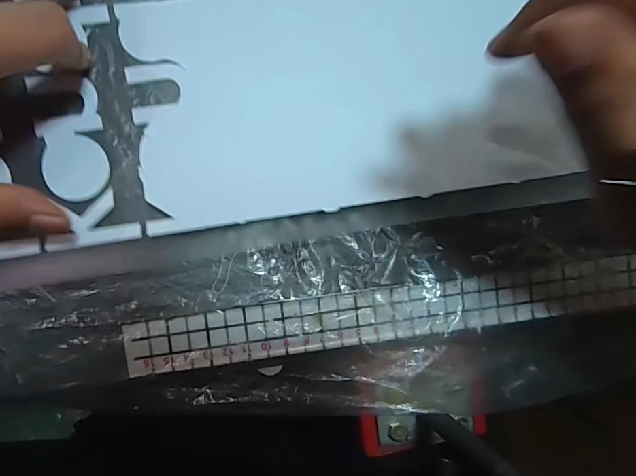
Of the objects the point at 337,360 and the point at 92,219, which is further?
the point at 337,360

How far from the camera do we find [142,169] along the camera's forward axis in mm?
194

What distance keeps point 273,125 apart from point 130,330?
12.8 centimetres

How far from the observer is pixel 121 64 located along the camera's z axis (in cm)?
19.5

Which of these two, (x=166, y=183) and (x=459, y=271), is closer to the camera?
(x=166, y=183)

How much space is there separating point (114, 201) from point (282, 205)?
0.270 feet

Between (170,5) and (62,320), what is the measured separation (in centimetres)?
16.6

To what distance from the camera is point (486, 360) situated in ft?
0.816

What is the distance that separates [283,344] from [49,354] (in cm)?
11.9

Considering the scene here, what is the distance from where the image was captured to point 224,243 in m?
0.203

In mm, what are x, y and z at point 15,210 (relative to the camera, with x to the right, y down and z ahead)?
(-115, -11, 141)

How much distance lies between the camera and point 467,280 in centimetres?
22.7

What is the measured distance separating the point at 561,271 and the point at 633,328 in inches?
2.97

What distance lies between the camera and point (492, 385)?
255mm

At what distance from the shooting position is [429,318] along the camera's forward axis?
225 millimetres

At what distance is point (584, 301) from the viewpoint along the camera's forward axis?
24.4 cm

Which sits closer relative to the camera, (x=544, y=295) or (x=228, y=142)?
(x=228, y=142)

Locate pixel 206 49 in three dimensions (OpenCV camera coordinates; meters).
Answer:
(-0.057, -0.094, 0.205)

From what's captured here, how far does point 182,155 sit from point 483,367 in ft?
0.694

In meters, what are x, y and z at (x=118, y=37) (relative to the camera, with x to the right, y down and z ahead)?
(-0.098, -0.097, 0.195)

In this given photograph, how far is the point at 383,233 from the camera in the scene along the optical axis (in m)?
0.221
